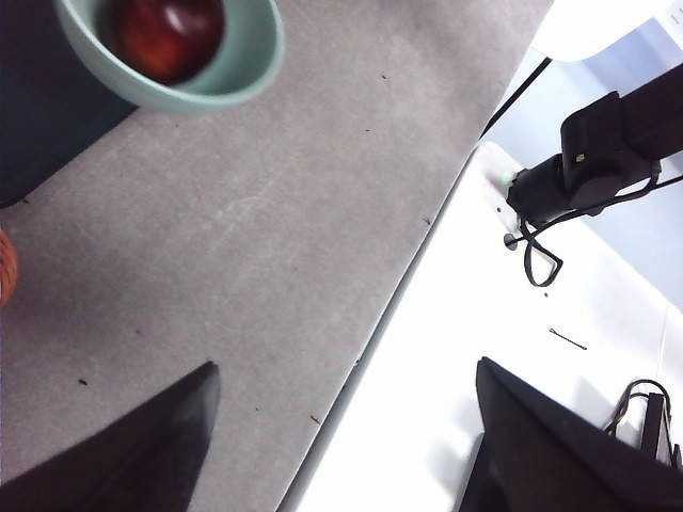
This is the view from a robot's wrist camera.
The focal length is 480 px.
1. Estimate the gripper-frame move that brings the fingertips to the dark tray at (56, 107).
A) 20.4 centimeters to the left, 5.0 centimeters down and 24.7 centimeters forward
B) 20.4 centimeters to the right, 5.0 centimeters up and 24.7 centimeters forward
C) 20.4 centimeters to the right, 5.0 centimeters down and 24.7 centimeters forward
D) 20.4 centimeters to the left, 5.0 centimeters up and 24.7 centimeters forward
D
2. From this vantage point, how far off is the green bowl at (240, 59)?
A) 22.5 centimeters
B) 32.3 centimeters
B
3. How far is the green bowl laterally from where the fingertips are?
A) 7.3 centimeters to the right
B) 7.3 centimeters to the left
B
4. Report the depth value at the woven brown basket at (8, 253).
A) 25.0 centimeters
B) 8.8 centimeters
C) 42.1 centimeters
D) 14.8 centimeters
A
